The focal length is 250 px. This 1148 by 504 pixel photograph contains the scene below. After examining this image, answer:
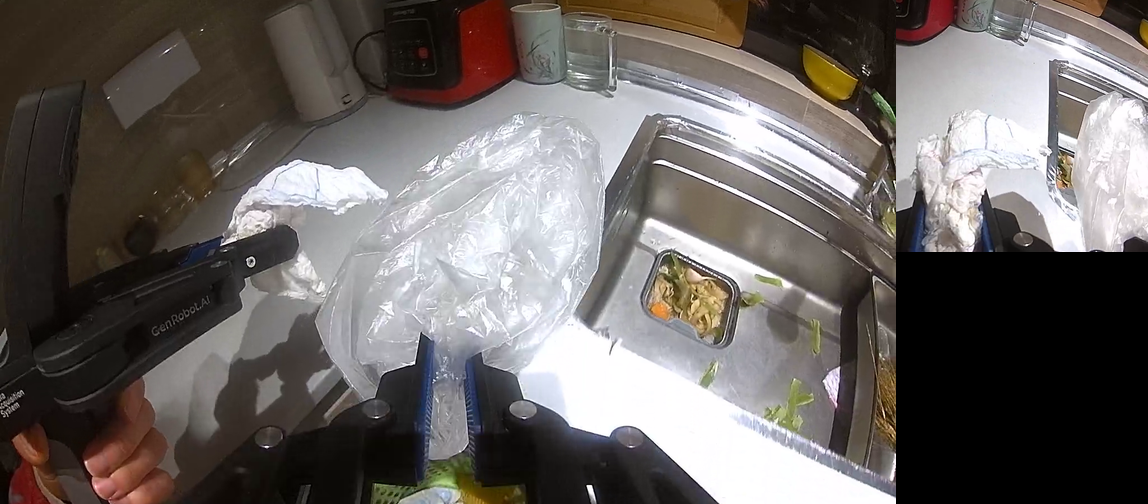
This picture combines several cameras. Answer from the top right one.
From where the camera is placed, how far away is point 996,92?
1.367ft

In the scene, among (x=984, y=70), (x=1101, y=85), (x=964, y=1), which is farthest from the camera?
(x=1101, y=85)

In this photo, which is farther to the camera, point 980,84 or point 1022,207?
point 980,84

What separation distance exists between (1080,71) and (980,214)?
56.3 centimetres

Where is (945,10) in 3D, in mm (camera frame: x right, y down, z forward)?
(-155, -259, 490)

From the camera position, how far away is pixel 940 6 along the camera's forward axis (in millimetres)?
462

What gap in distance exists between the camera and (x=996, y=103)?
395mm

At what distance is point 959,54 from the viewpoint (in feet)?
1.548

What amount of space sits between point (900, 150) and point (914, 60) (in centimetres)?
21.7

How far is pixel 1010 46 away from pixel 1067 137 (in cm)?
29.7

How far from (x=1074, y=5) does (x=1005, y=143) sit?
72.4 centimetres

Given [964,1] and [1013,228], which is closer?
[1013,228]

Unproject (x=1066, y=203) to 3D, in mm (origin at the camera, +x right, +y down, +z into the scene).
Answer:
(60, 96, 302)

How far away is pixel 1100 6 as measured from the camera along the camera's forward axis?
0.703m

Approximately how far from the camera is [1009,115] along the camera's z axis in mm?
386

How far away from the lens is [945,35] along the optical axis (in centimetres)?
52.2

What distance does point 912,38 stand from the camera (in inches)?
17.13

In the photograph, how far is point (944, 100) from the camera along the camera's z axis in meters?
0.361

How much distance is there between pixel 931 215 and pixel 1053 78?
0.457 m

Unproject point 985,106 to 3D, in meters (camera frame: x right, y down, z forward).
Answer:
(-0.056, -0.030, 0.381)

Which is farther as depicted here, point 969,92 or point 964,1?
point 964,1

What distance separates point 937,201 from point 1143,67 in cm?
74.3

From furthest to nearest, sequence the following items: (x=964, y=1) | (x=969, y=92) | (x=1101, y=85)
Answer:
(x=1101, y=85) → (x=964, y=1) → (x=969, y=92)
